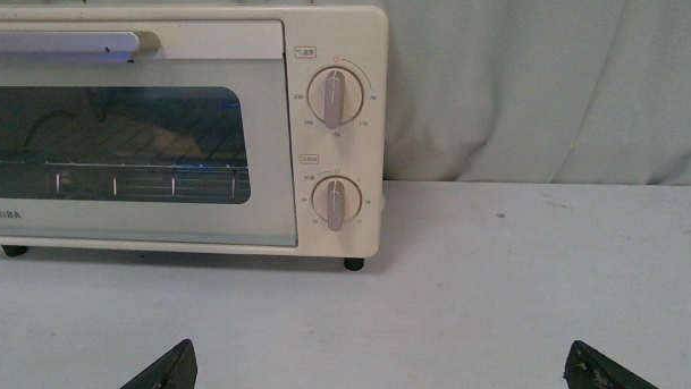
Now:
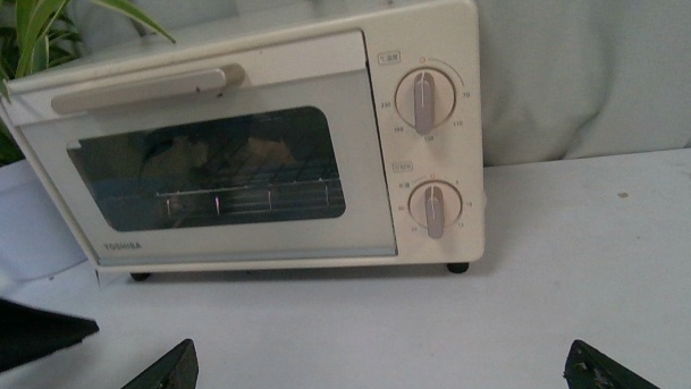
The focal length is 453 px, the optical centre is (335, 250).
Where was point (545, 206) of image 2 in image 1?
[435, 219]
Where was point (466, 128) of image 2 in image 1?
[370, 129]
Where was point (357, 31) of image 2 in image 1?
[278, 21]
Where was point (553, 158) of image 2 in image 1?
[446, 179]
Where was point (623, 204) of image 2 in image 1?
[500, 223]
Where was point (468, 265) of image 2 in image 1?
[363, 262]
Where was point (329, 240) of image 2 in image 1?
[231, 227]
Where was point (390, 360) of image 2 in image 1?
[282, 345]
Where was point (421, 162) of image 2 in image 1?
[327, 157]
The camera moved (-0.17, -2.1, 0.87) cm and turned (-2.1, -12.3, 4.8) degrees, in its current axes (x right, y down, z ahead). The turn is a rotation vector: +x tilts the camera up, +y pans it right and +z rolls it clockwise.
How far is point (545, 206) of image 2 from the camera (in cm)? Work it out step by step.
In image 1: (435, 219)
Lens distortion: small
Corrected for the turn = (435, 219) rotated by (2.1, 12.3, -4.8) degrees = (540, 186)
Parallax in y = 186 - 206 = -20 px
Pixels from centre = 186 - 250 = -64 px
Depth = (focal length * move down - pixels from centre * move ahead) / parallax = (453 * (-2.1) - (-64) * 0.87) / (-20) = (-951.3 - (-55.68)) / (-20) = -895.62 / (-20) = 44.8 cm
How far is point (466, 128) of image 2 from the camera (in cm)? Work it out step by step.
In image 1: (370, 129)
Lens distortion: small
Corrected for the turn = (370, 129) rotated by (2.1, 12.3, -4.8) degrees = (460, 99)
Parallax in y = 99 - 128 = -29 px
Pixels from centre = 99 - 250 = -151 px
Depth = (focal length * move down - pixels from centre * move ahead) / parallax = (453 * (-2.1) - (-151) * 0.87) / (-29) = (-951.3 - (-131.37)) / (-29) = -819.93 / (-29) = 28.3 cm
